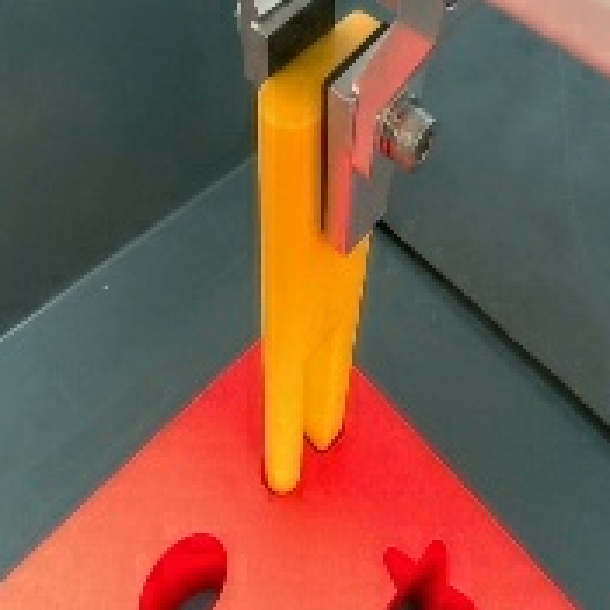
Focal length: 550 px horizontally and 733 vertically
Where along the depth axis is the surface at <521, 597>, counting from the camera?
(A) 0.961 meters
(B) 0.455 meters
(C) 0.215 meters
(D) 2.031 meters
(C) 0.215 meters
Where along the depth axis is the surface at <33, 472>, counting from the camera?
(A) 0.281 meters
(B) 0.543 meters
(A) 0.281 meters
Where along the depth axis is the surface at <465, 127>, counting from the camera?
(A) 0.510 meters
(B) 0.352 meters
(B) 0.352 meters
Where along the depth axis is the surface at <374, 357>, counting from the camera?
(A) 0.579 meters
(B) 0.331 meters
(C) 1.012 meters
(B) 0.331 meters
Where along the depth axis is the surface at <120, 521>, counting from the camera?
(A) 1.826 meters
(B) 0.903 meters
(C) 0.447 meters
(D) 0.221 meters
(D) 0.221 meters
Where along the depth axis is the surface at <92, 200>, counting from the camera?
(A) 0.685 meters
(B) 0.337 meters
(B) 0.337 meters
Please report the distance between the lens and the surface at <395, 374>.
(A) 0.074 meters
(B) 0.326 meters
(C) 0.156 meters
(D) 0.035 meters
(B) 0.326 meters
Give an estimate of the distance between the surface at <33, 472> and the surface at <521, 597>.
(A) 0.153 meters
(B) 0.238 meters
(B) 0.238 meters
